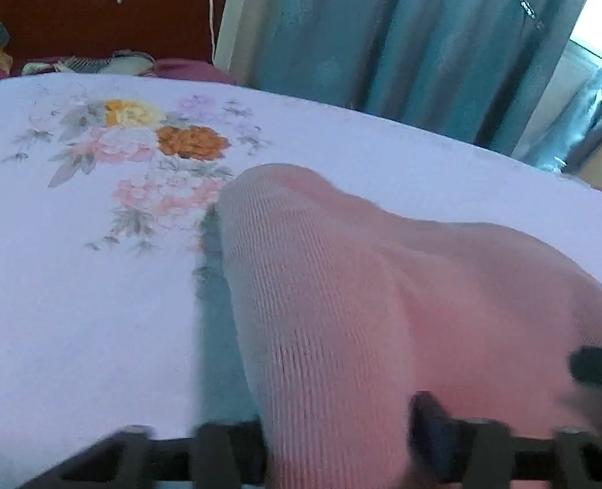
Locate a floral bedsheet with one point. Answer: column 48, row 288
